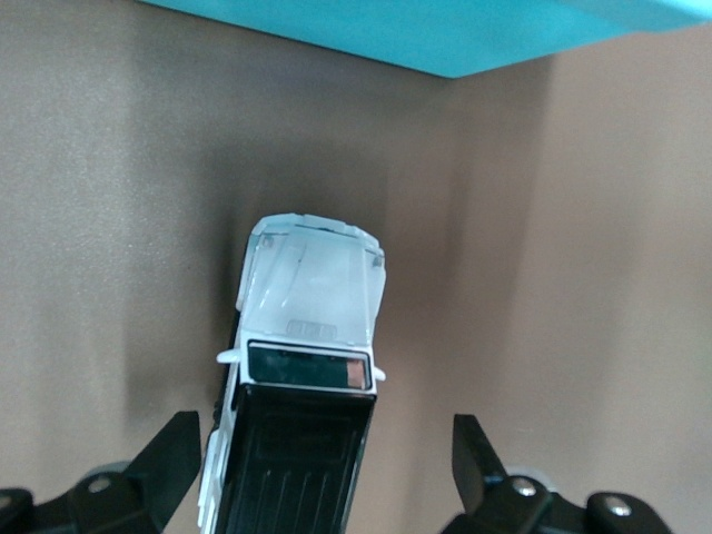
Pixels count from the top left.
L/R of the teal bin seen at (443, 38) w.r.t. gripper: right
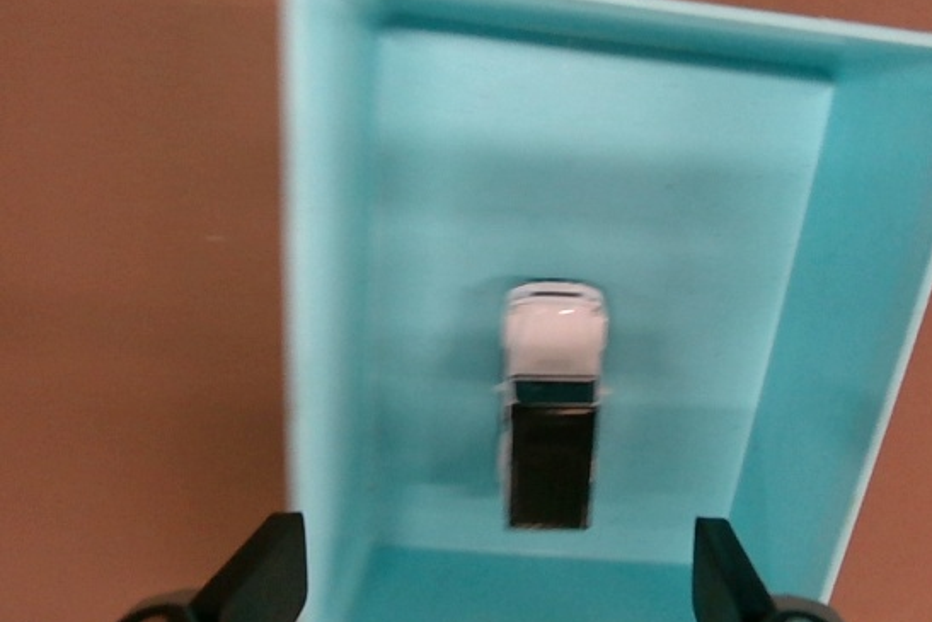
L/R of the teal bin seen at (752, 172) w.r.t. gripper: right
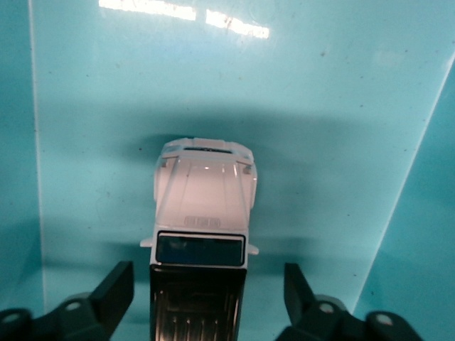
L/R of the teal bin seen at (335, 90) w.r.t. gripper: right
